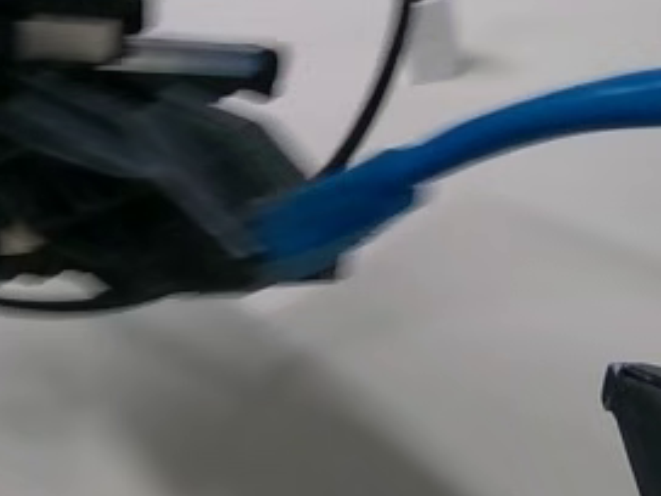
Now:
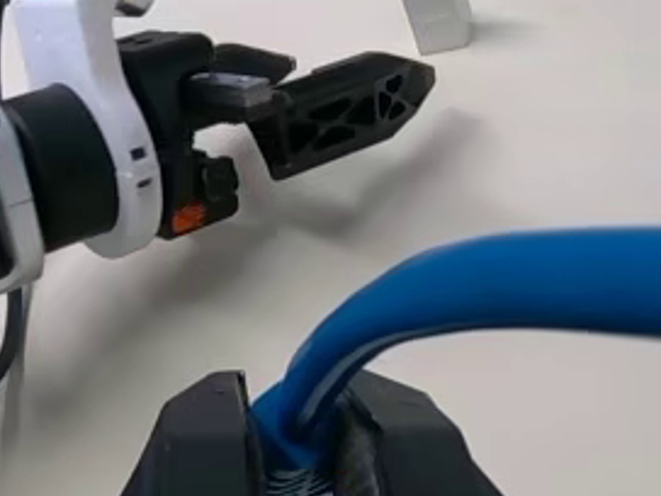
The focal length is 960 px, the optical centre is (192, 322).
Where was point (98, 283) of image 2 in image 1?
hidden
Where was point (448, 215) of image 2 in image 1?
[459, 225]
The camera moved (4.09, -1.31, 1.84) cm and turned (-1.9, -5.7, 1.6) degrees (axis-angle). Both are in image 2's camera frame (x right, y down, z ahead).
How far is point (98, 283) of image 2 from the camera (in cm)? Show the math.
Same point in image 1: hidden, so can't triangulate
Depth by eye ~ 33.9 cm
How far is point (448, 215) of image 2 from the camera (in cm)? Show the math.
Same point in image 1: (459, 225)
Lens distortion: small
Corrected for the turn = (459, 225) rotated by (1.9, 5.7, -1.6) degrees = (563, 180)
Parallax in x = 563 - 448 = 115 px
Pixels from centre = 563 - 192 = 371 px
Depth = (focal length * move right - pixels from centre * move ahead) / parallax = (960 * 4.09 - 371 * 1.84) / 115 = (3926.4 - 682.64) / 115 = 3243.76 / 115 = 28.2 cm
